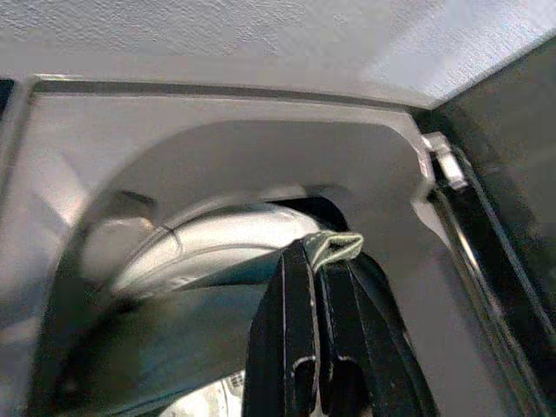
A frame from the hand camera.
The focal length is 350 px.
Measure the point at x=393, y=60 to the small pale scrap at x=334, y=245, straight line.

Around 46.4 cm.

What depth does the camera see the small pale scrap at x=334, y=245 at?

Around 10.7 cm.

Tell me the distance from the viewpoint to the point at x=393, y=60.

Around 49.3 cm.

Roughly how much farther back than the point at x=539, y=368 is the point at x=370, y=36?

Around 18.3 cm.

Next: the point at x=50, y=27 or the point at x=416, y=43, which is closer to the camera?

The point at x=50, y=27.

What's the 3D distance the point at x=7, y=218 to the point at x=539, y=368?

Around 32.8 cm.

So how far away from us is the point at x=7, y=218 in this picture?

Around 12.2 cm.

